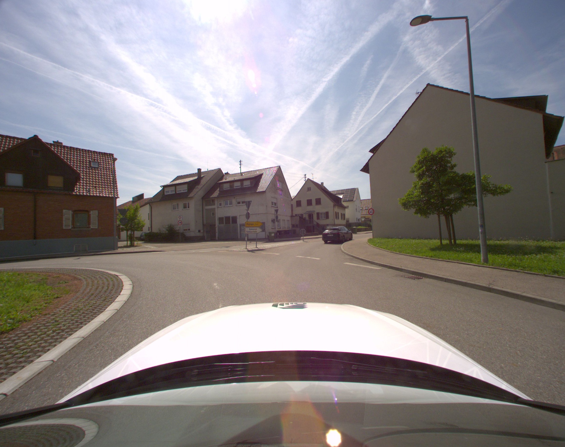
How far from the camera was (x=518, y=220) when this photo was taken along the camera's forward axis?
41.2 ft

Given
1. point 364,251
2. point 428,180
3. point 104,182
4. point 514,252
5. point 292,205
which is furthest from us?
point 292,205

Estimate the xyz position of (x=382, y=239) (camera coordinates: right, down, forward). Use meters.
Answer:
(7.33, 1.28, 16.12)

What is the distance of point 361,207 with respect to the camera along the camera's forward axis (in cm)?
6039

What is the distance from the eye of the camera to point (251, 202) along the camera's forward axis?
28925 mm

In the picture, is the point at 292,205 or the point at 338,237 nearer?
the point at 338,237

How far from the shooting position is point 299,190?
1609 inches

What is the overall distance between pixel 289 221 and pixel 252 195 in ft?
30.4

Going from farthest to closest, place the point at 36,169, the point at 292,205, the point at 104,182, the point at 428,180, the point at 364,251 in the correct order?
the point at 292,205 > the point at 104,182 > the point at 36,169 > the point at 364,251 > the point at 428,180

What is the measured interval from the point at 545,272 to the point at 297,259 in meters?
7.61

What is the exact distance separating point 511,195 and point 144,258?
21.6m

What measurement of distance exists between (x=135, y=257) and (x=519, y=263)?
679 inches

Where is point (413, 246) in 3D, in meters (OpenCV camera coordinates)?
(6.80, 1.26, 11.30)

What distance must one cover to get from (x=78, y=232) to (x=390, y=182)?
26.3m

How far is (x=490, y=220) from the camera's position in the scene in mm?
13415

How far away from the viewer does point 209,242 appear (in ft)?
83.6

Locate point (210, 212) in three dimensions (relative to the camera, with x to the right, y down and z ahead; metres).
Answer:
(-11.30, -1.44, 31.58)

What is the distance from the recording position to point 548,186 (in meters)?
11.6

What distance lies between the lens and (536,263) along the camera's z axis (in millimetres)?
6004

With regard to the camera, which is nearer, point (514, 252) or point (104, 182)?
point (514, 252)

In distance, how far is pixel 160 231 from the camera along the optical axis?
32.5 metres

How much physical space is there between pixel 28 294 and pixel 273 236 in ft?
67.7

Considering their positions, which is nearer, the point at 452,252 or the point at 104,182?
the point at 452,252
